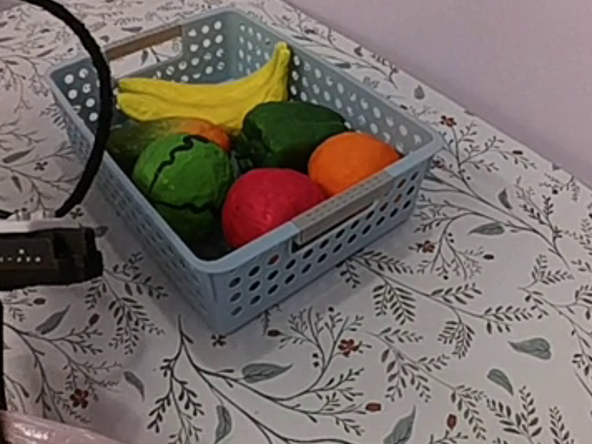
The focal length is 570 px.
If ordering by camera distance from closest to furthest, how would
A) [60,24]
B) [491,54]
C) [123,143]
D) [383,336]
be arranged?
1. [383,336]
2. [123,143]
3. [491,54]
4. [60,24]

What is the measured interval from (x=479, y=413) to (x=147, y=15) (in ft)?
2.121

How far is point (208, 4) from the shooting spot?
2.469ft

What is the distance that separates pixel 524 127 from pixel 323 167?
0.860ft

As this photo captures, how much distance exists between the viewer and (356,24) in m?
0.675

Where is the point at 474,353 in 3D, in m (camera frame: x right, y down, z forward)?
(0.121, 0.091, 0.368)

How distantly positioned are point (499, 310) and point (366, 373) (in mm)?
115

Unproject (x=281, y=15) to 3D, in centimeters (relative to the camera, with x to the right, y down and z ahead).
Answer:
(-2.4, -27.6, 73.0)

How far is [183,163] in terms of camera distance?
1.254ft

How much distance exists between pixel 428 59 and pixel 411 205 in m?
0.249

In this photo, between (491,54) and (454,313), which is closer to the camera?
(454,313)

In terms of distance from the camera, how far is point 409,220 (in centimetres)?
46.0

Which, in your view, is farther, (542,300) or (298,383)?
(542,300)

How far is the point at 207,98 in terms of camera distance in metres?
0.523

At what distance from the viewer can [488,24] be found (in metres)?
0.526

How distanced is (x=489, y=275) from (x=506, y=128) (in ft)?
0.723

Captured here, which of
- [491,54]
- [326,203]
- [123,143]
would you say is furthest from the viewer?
[491,54]

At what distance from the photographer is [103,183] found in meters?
0.438

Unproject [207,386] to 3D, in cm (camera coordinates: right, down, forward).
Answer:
(-5.9, 10.4, 35.1)

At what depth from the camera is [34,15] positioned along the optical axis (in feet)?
2.422

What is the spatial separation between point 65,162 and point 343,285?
28.7 centimetres

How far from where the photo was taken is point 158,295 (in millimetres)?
402

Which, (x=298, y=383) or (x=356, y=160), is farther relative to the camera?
(x=356, y=160)
